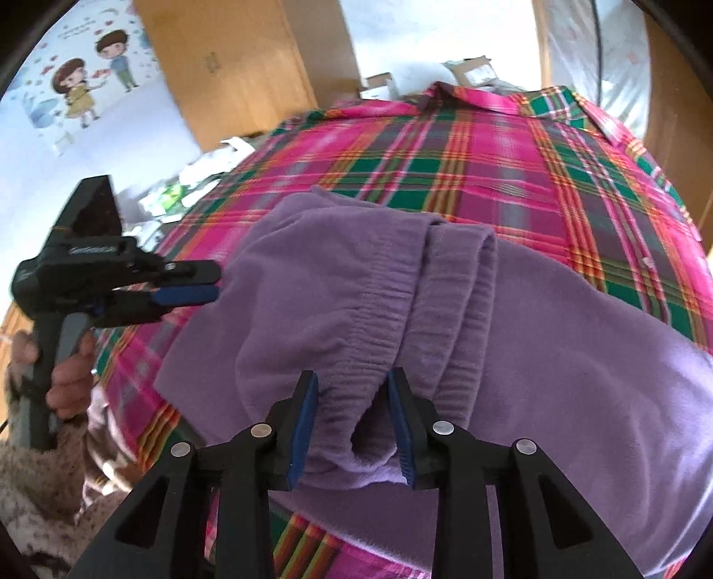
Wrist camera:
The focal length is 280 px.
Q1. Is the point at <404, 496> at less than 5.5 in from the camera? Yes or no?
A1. Yes.

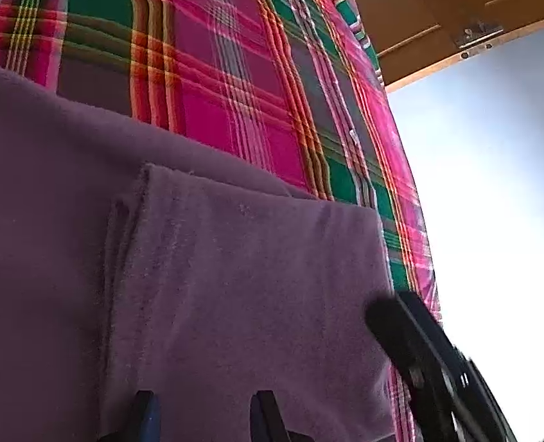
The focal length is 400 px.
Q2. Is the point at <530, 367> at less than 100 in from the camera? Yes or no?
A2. Yes.

